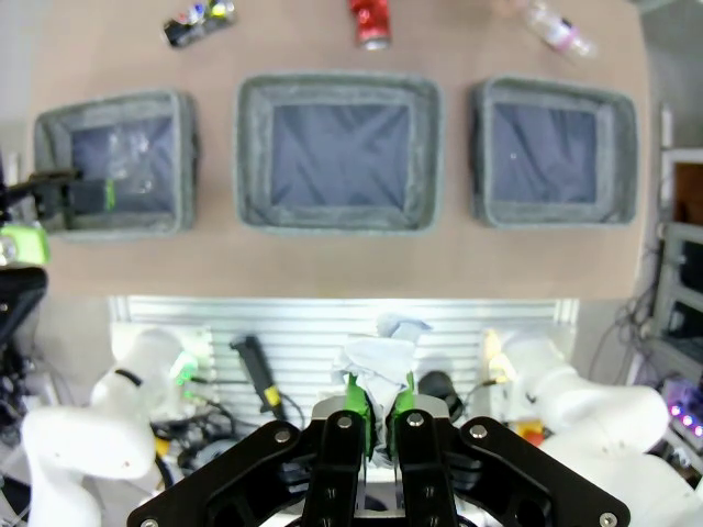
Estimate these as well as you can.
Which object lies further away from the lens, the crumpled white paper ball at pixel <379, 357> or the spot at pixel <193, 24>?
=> That's the spot at pixel <193, 24>.
